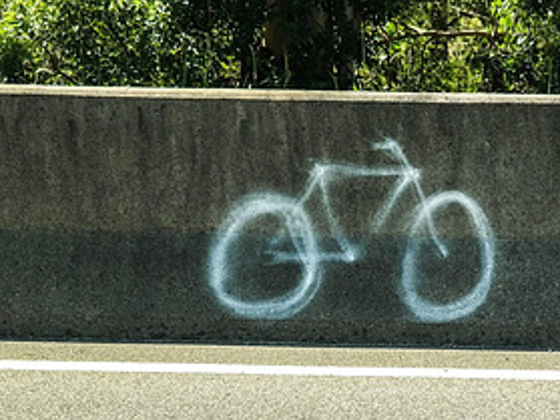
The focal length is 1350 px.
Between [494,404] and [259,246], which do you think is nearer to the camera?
[494,404]

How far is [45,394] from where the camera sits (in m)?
5.94

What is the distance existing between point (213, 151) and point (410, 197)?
3.45ft

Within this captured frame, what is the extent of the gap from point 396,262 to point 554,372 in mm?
1081

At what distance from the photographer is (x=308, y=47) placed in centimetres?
1287

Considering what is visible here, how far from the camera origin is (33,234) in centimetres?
709

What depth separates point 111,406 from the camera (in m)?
5.76

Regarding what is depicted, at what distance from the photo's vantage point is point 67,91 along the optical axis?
23.6ft

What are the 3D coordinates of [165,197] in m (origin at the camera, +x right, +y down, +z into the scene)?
(-0.59, -0.06, 7.08)

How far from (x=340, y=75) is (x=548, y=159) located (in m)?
6.30

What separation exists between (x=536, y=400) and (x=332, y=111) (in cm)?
200

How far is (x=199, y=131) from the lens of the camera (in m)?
7.08

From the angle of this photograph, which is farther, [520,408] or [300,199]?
[300,199]

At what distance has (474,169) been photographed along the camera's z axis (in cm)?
695

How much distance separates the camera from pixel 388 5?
43.8 feet

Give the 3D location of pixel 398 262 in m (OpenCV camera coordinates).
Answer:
(0.61, 0.27, 6.91)

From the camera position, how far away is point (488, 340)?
680cm

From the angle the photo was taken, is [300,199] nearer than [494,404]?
No

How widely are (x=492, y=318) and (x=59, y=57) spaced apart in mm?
7862

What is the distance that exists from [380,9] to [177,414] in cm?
829

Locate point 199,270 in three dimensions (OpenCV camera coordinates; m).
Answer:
(-0.41, 0.31, 6.96)
